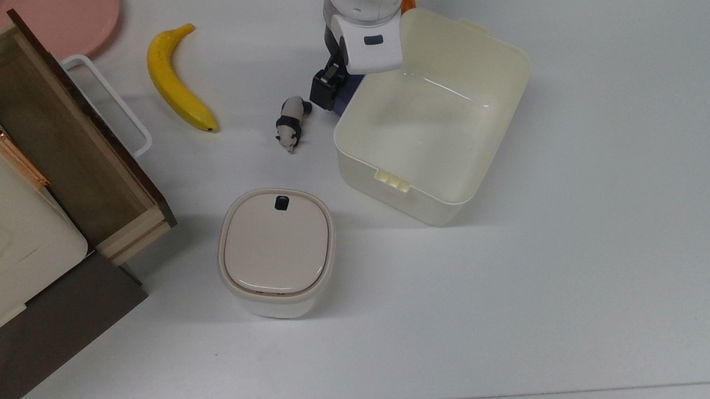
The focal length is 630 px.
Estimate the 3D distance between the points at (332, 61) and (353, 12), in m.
0.124
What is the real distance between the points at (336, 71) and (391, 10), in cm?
14.0
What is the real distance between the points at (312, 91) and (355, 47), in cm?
13.8
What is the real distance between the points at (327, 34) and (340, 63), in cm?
4.2
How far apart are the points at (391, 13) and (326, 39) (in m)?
0.111
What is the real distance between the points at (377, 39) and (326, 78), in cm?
11.3
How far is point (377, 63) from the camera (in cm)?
69.9
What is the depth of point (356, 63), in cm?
69.5
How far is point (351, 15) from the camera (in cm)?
69.1
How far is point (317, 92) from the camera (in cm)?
81.4
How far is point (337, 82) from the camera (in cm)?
83.2
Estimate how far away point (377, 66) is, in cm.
70.0
